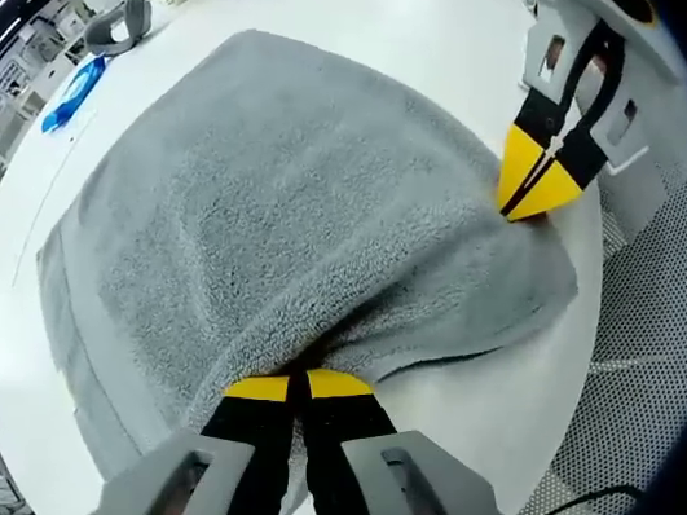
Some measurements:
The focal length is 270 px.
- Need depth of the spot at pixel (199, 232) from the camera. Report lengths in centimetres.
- 14.2 centimetres
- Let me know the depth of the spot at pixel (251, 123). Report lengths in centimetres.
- 16.4 centimetres
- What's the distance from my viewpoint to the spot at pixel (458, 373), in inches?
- 4.6 inches
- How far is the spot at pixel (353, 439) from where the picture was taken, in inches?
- 2.5 inches
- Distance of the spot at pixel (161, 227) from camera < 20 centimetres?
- yes
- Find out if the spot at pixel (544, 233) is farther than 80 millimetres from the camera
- yes
